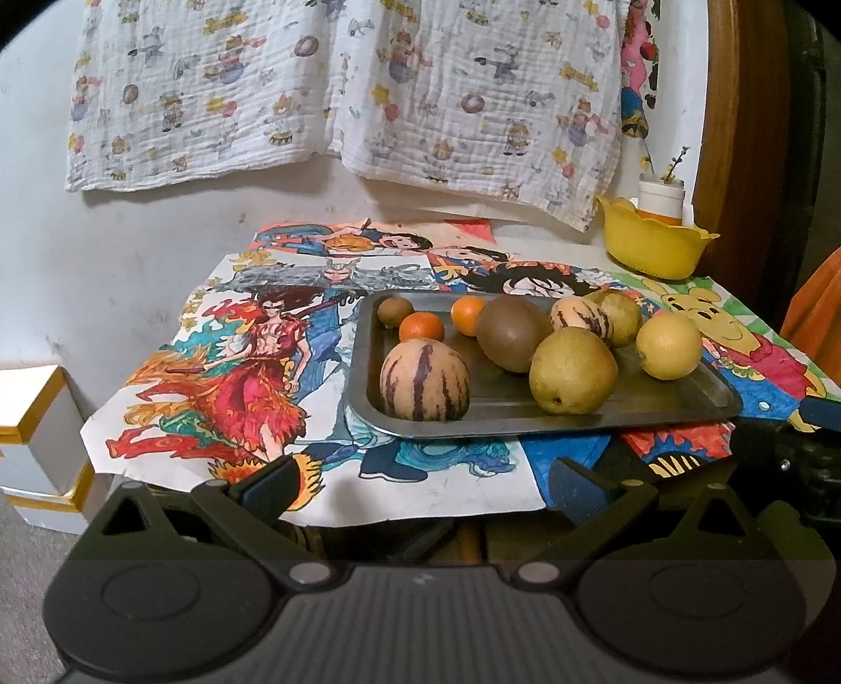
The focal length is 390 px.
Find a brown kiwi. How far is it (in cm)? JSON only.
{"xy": [509, 333], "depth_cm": 25.8}
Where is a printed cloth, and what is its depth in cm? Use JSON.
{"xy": [342, 90], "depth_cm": 43.6}
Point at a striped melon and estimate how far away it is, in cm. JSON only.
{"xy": [425, 380], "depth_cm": 20.0}
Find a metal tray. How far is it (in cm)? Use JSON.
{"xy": [672, 416], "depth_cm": 21.8}
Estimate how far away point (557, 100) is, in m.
0.488
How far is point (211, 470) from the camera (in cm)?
16.3
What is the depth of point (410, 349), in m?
0.209
